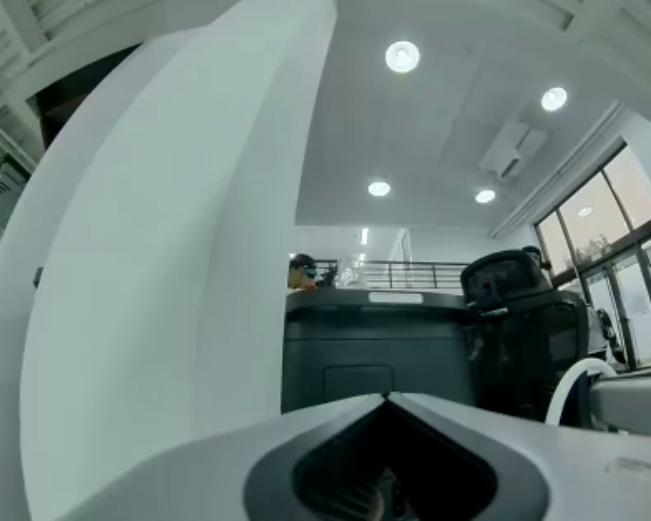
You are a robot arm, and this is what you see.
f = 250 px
What's the range from the camera to the spot at (266,155) in m?
about 0.28 m
Is the spot at (414,141) more distant from the camera than 2 m?
yes
distance from camera to the spot at (606,269) in m?
about 3.06 m
How far is the spot at (319,170) from me, looking through this camera in m?
about 5.58 m
The spot at (258,236) is how far from the camera in m?
about 0.27 m
Measure the straight-line distance from the spot at (414,141) to the spot at (606,269). Use m.
about 4.80 m
How far does the spot at (563,211) lie from the point of view of this shot in m?
about 4.24 m
